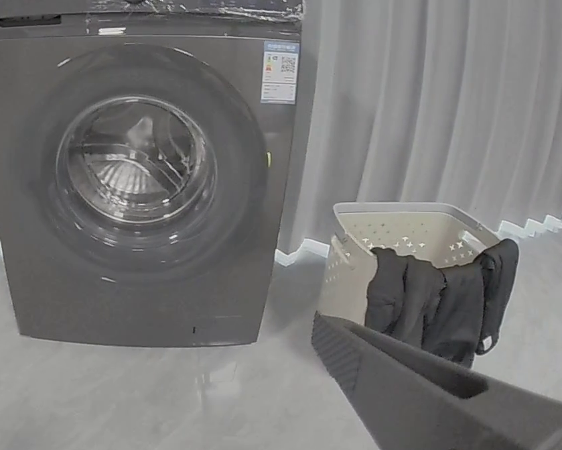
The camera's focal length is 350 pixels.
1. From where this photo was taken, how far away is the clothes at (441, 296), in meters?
0.731 meters.
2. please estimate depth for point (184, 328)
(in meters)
0.812 meters.
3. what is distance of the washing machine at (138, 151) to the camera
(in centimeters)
64.9 centimeters.
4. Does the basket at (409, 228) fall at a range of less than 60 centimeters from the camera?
Nope.
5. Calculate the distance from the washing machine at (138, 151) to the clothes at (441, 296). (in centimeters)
67.6 centimeters.
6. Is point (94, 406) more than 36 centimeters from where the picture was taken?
Yep.
